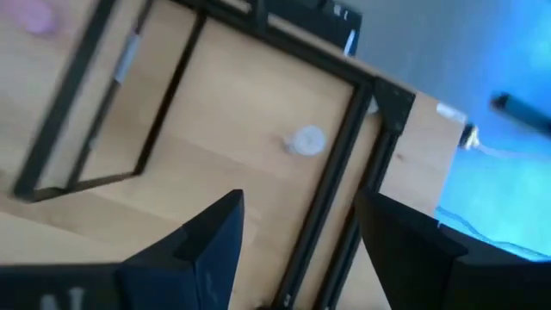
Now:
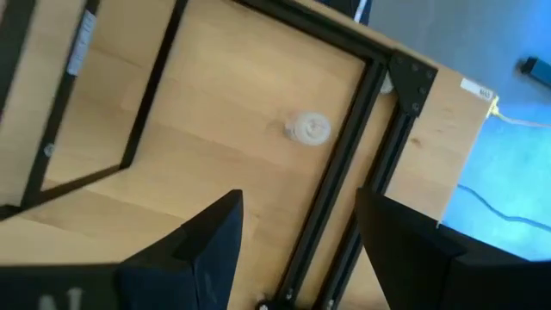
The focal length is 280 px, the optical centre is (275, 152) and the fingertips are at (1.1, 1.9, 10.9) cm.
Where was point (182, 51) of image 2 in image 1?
[196, 72]
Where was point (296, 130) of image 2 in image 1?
[294, 144]
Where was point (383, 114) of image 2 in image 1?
[370, 131]
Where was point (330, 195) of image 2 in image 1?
[324, 204]
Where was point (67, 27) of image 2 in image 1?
[119, 45]
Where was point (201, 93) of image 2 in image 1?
[209, 110]
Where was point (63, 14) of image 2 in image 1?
[118, 34]
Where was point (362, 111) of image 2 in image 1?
[351, 128]
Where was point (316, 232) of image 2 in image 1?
[311, 241]
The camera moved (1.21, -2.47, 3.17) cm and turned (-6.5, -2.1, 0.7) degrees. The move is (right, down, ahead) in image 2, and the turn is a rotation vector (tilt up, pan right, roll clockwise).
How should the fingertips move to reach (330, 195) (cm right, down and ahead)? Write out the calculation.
In image 1: (324, 204)
Lens distortion: small
With the camera's turn undone = (324, 204) rotated by (6.5, 2.1, -0.7) degrees = (334, 171)
Shift in y = 171 - 195 = -24 px
Pixels from centre = 171 - 152 = 19 px
Depth = (focal length * move down - pixels from centre * move ahead) / shift = (280 * (-2.47) - 19 * 3.17) / (-24) = (-691.6 - 60.23) / (-24) = -751.83 / (-24) = 31.3 cm
Right of the camera = (x - centre x) * depth / focal length = (330 - 275) * 31.3 / 280 = 6.1 cm
Down from the camera = (y - centre y) * depth / focal length = (195 - 152) * 31.3 / 280 = 4.8 cm
From the fingertips = (right, down, depth) - fingertips = (6.1, 4.8, 31.3) - (1.1, 1.9, 10.9) = (5.0, 2.9, 20.4) cm
Is that point where the fingertips would close? no
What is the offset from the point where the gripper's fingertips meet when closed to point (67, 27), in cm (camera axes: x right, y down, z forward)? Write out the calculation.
In image 1: (119, 45)
Lens distortion: small
With the camera's turn undone = (119, 45) rotated by (6.5, 2.1, -0.7) degrees = (123, 11)
Shift in x = 123 - 67 = 56 px
Pixels from centre = 123 - 275 = -152 px
Depth = (focal length * move right - pixels from centre * move ahead) / shift = (280 * 1.21 - (-152) * 3.17) / 56 = (338.8 - (-481.84)) / 56 = 820.64 / 56 = 14.7 cm
Right of the camera ≈ -11.1 cm
Down from the camera ≈ -6.6 cm
From the fingertips = (right, down, depth) - fingertips = (-11.1, -6.6, 14.7) - (1.1, 1.9, 10.9) = (-12.2, -8.5, 3.8) cm
Is that point where the fingertips would close? no
